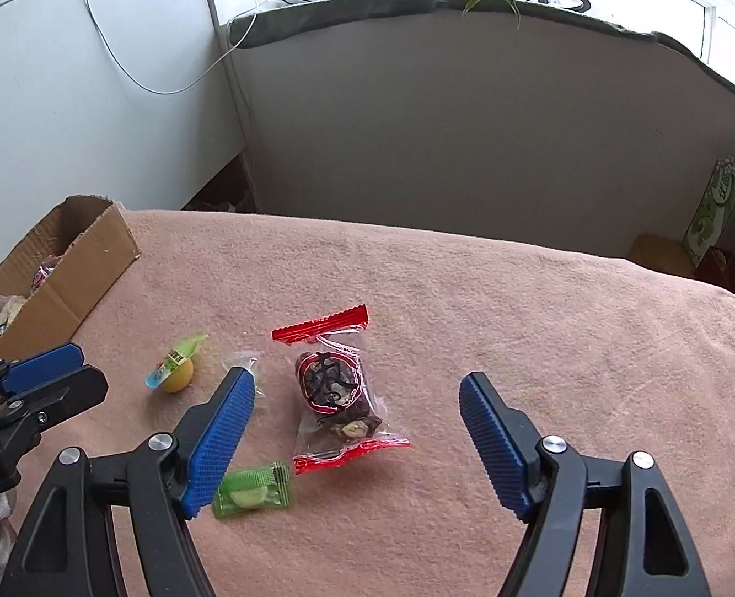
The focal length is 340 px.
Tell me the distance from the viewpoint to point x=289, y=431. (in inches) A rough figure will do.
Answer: 7
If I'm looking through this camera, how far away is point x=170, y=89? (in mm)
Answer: 465
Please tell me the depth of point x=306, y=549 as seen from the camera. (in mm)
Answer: 128
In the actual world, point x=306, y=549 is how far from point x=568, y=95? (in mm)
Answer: 698
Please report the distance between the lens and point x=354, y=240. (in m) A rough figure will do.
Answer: 0.26
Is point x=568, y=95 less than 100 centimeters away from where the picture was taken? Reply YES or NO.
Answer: YES.
